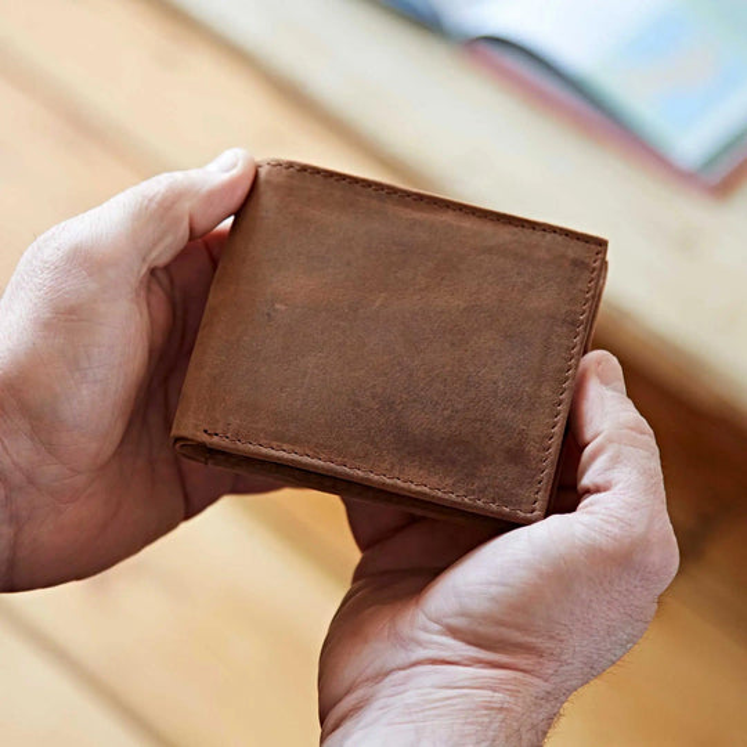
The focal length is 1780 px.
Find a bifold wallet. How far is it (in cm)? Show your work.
Location: (389, 347)
Opposite edges: (202, 327), (576, 364)
Apparent size = √((576 − 202)² + (364 − 327)²) = 376 px
Real size ≈ 11.3 cm
Depth = focal length × real size ÷ apparent size = 1780 × 11.3 ÷ 376 = 53.5 cm
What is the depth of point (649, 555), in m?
0.516
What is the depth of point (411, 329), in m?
0.536
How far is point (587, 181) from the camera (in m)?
0.646
